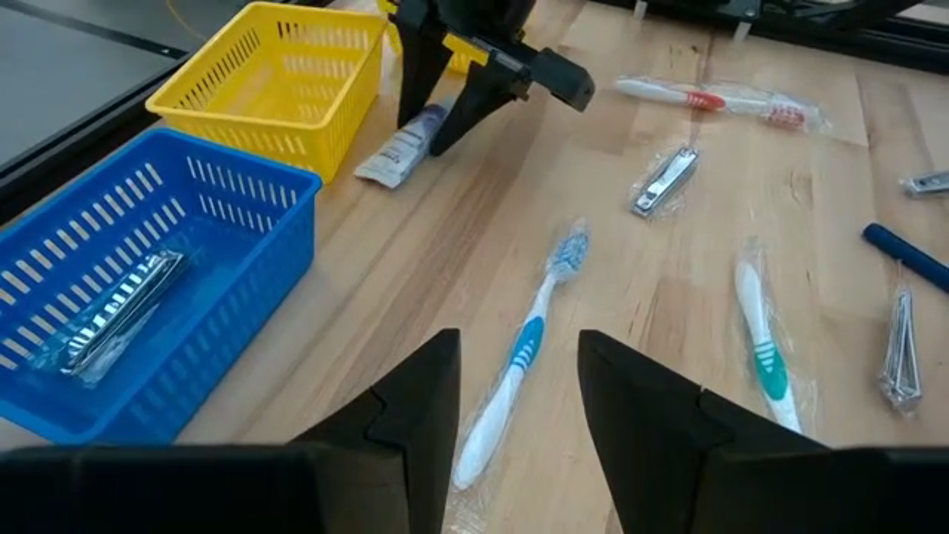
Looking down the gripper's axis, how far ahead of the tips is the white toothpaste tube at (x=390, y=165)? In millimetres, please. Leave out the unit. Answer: 234
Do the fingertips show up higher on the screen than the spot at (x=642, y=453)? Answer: yes
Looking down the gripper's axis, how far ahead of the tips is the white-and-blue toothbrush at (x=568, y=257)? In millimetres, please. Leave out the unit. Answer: 174
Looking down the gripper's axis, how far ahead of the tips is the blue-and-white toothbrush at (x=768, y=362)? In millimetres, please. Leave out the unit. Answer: 120
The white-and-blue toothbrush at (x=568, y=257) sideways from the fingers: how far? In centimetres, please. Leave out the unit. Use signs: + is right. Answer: 4.3
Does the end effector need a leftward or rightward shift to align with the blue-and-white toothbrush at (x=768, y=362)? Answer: right
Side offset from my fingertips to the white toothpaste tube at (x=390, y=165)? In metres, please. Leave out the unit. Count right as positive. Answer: -0.071
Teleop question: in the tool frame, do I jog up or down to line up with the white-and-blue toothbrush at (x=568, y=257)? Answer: down
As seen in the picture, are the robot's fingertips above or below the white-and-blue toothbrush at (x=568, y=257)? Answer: below
